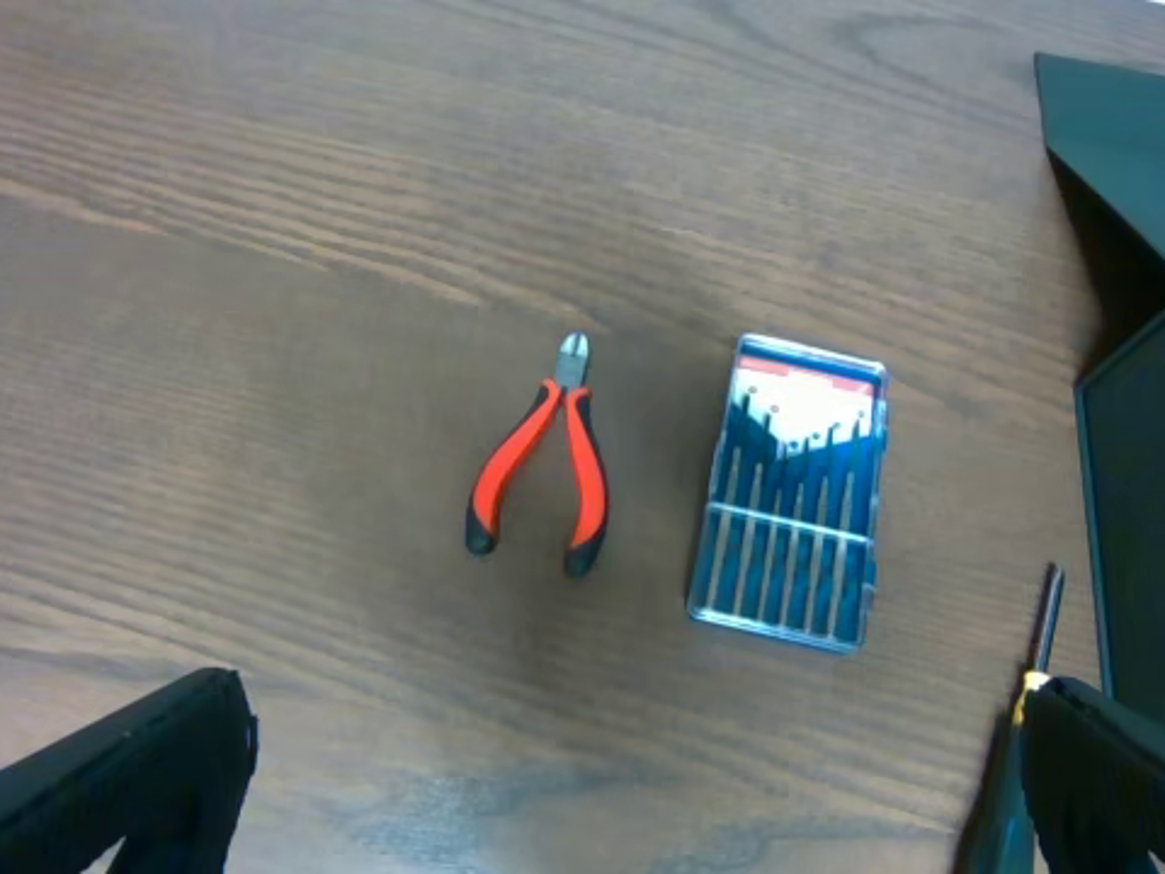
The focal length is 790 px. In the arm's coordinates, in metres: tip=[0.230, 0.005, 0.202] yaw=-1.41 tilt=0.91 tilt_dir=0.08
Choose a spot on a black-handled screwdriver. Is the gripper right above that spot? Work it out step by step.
Black-handled screwdriver: pixel (998, 836)
Where the gripper would land: (573, 787)
Offset right in the image ≈ 0.156 m
Offset up in the image ≈ -0.016 m
Image right, in the arm's axes = (cos(yaw), sin(yaw)) = (cos(-1.41), sin(-1.41)) = (0.160, -0.987)
Image up, in the arm's axes = (-sin(yaw), cos(yaw)) = (0.987, 0.160)
Move = offset right * image right + offset up * image up = 0.156 * (0.160, -0.987) + (-0.016) * (0.987, 0.160) = (0.009, -0.157) m
New position = tip + move = (0.230, 0.005) + (0.009, -0.157) = (0.239, -0.152) m
Distance to move = sqrt(0.009^2 + (-0.157)^2) = 0.157 m
Lined up (within 0.02 m)? 0.157 >= 0.02, so no
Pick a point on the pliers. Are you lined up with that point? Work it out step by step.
Pliers: pixel (561, 389)
Where the gripper would land: (573, 787)
Offset right in the image ≈ -0.012 m
Offset up in the image ≈ 0.160 m
Image right, in the arm's axes = (cos(yaw), sin(yaw)) = (cos(-1.41), sin(-1.41)) = (0.160, -0.987)
Image up, in the arm's axes = (-sin(yaw), cos(yaw)) = (0.987, 0.160)
Move = offset right * image right + offset up * image up = -0.012 * (0.160, -0.987) + 0.160 * (0.987, 0.160) = (0.156, 0.037) m
New position = tip + move = (0.230, 0.005) + (0.156, 0.037) = (0.386, 0.042) m
Distance to move = sqrt(0.156^2 + 0.037^2) = 0.160 m
Lined up (within 0.02 m)? 0.160 >= 0.02, so no
